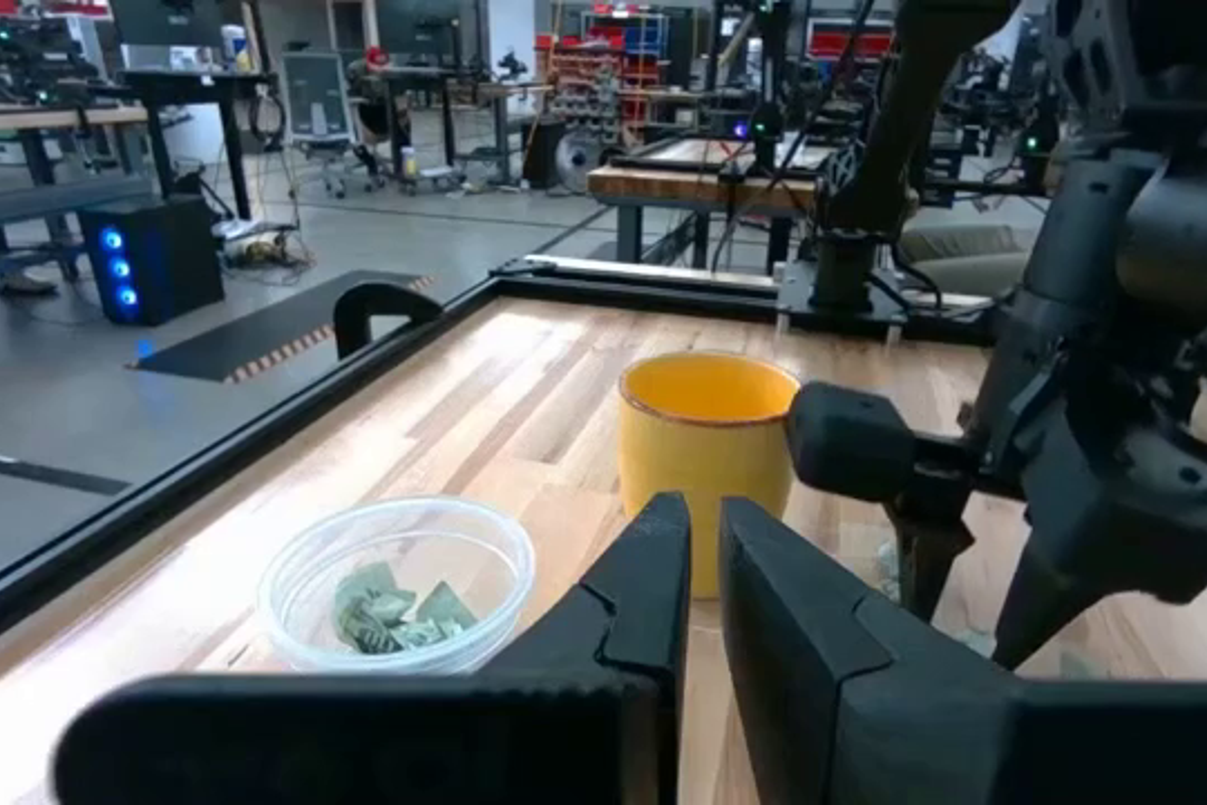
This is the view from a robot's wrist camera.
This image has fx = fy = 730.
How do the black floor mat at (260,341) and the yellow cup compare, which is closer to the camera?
yellow cup
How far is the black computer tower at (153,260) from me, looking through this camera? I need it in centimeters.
299.1
